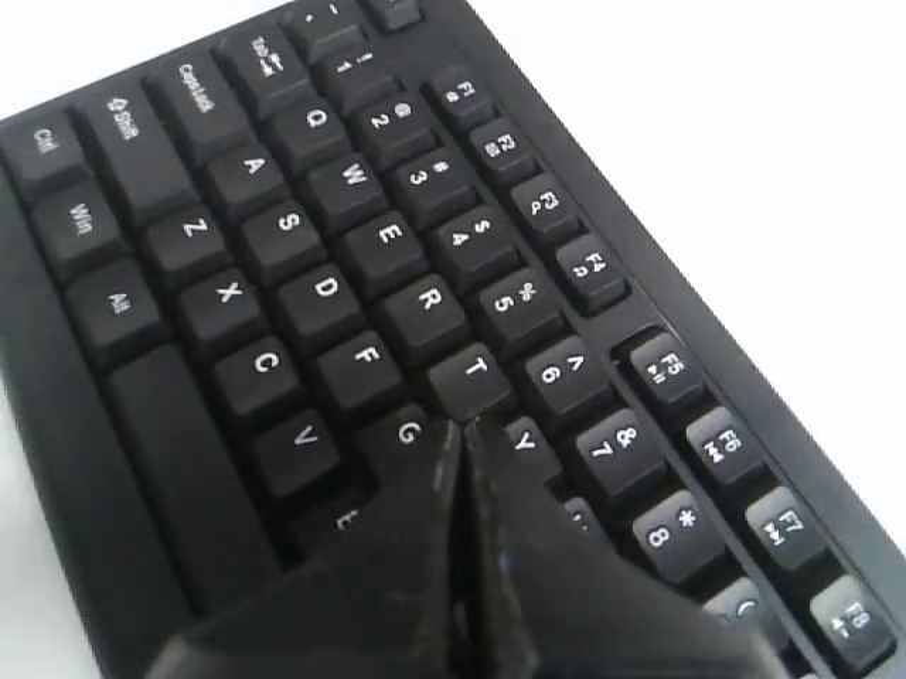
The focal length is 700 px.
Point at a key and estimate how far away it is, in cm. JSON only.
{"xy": [177, 451], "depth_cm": 14.3}
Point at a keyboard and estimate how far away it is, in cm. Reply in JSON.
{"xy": [306, 234], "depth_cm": 16.1}
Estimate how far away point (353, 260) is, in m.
0.159
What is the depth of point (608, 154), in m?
0.200
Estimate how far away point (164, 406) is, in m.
0.146
